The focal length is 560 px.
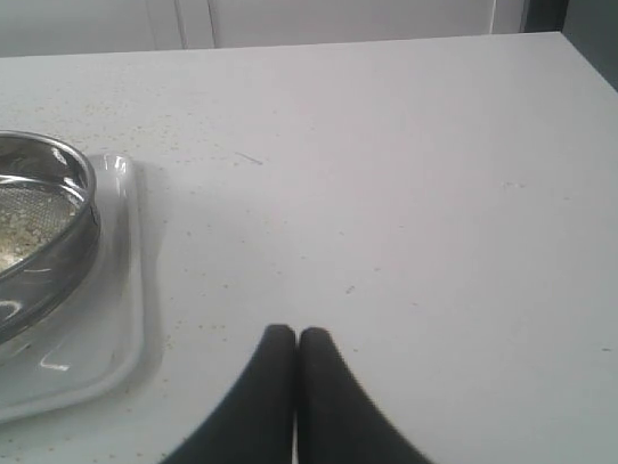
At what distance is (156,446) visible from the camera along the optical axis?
0.279m

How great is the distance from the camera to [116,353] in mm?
324

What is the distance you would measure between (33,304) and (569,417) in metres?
0.292

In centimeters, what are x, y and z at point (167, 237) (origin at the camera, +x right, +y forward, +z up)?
(-10.3, 40.7, -0.4)

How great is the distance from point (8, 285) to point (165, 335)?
89 millimetres

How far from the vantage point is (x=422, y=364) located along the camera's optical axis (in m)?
0.310

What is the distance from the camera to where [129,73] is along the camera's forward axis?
654 millimetres

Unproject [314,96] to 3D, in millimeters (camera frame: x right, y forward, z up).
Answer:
(5, 579, 140)

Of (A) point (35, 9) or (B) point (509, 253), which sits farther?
(A) point (35, 9)

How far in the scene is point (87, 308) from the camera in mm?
351

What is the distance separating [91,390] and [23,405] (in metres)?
0.035

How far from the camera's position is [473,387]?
0.975ft

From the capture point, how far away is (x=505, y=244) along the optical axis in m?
0.384

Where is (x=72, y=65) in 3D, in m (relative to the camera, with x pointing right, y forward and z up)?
(-0.289, 0.681, 0.203)

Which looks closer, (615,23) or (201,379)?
(201,379)

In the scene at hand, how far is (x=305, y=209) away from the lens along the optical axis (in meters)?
0.426

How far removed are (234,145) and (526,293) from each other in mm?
282

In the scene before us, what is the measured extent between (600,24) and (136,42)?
631 mm

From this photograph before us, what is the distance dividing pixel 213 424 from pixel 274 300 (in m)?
0.275

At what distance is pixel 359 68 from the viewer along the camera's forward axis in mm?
627

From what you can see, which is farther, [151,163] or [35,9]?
[35,9]

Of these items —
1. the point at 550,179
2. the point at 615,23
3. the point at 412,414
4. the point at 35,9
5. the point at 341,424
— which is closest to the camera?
the point at 341,424

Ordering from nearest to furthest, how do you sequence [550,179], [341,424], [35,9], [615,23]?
[341,424]
[550,179]
[615,23]
[35,9]
